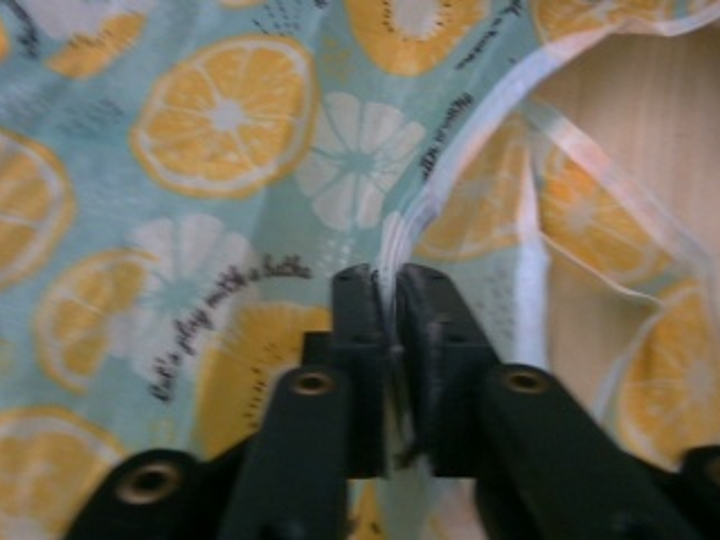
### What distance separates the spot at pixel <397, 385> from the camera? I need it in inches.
approximately 3.5 inches

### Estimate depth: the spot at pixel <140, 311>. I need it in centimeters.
approximately 11.6 centimeters

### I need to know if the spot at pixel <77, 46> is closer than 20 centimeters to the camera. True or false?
true

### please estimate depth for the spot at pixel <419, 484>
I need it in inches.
approximately 3.5 inches

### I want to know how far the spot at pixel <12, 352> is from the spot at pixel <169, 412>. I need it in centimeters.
approximately 4.1 centimeters

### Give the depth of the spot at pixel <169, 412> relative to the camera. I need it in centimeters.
approximately 10.4 centimeters

